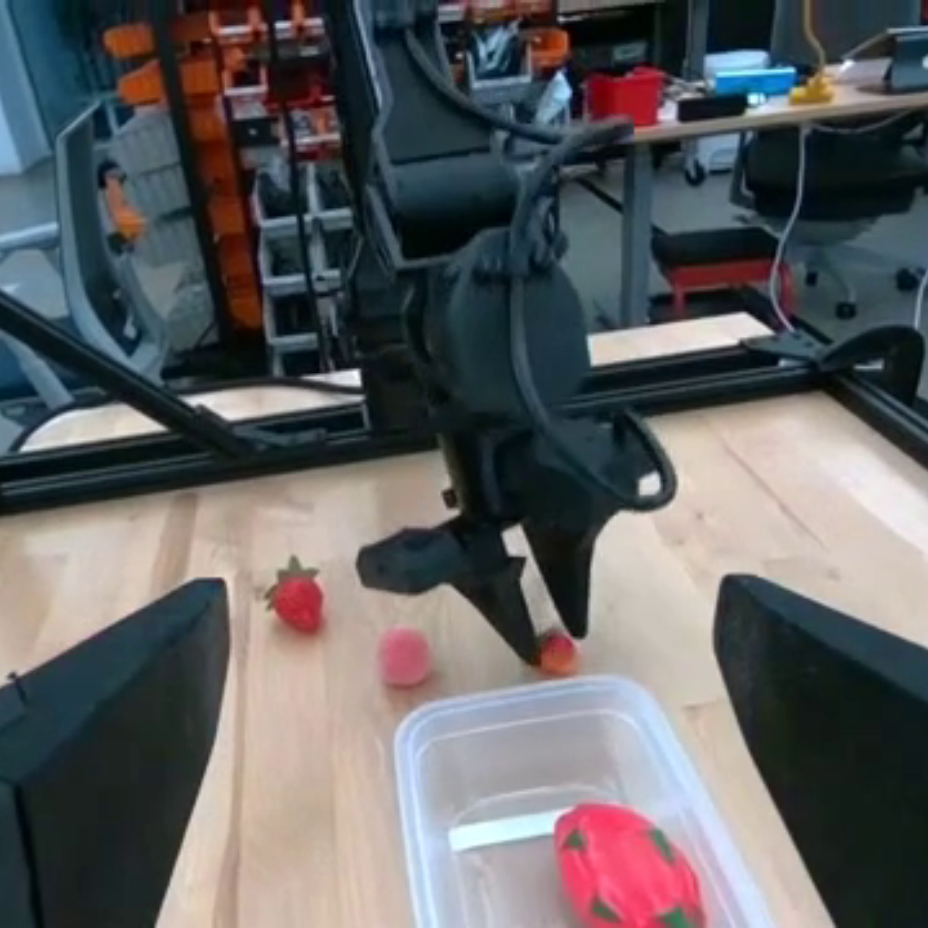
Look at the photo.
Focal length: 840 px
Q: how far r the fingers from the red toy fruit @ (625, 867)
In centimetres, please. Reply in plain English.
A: Straight-line range from the fingertips to the red toy fruit @ (625, 867): 25.8 cm.
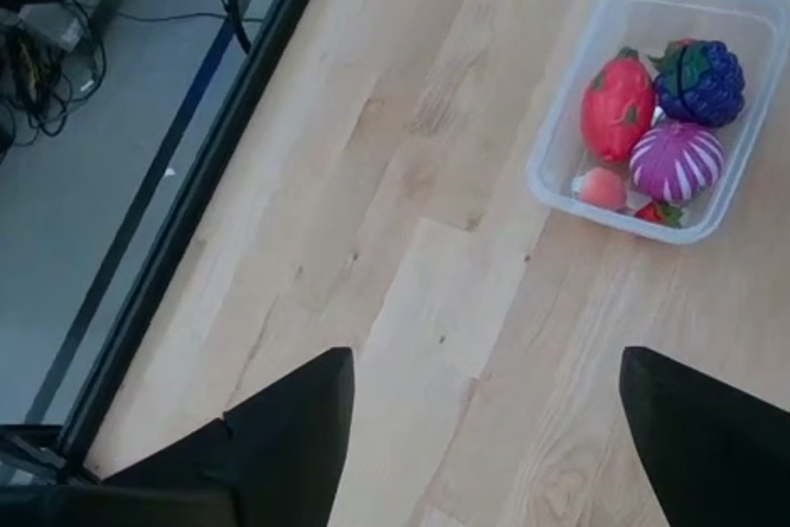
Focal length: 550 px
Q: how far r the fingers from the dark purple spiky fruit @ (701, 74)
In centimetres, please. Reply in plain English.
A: Straight-line range from the fingertips to the dark purple spiky fruit @ (701, 74): 29.7 cm.
